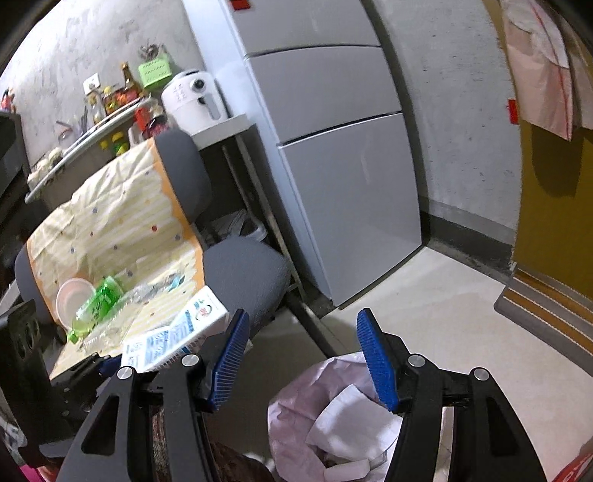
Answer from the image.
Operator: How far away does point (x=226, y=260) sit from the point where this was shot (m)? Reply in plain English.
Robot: Depth: 0.438 m.
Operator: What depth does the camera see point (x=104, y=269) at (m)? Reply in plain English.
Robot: Roughly 0.472 m.
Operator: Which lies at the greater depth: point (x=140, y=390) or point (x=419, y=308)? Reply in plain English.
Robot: That's point (x=419, y=308).
